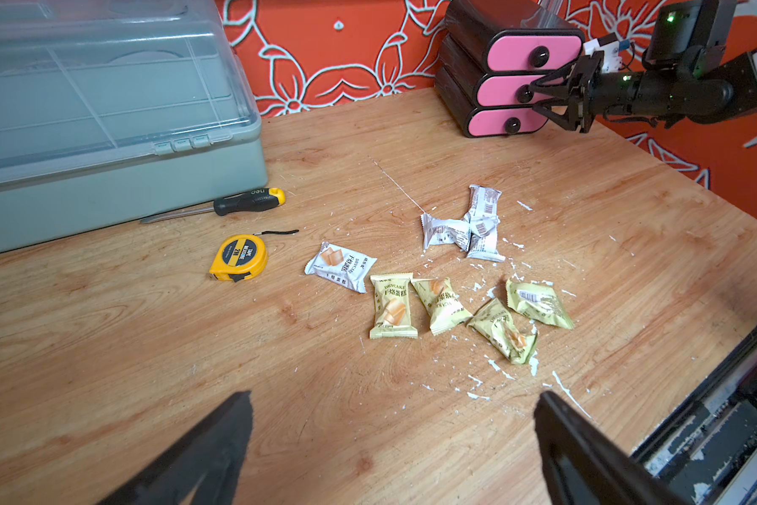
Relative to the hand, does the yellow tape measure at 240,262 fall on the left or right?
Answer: left
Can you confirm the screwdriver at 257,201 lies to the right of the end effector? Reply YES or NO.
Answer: NO
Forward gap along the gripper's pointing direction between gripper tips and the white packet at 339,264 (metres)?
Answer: 0.253 metres
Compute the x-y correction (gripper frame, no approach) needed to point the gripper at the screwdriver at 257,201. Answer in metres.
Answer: left 0.193 metres, down 0.049 metres
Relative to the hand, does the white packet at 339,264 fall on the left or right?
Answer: left
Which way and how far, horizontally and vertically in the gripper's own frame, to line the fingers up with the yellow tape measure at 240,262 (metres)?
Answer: left 0.185 metres, down 0.092 metres
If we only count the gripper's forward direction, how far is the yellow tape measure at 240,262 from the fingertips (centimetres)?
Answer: 24.2 centimetres
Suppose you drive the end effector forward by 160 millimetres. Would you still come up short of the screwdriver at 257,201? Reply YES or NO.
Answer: YES
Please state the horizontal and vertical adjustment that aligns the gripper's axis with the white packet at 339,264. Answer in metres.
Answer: left 0.064 metres, down 0.101 metres
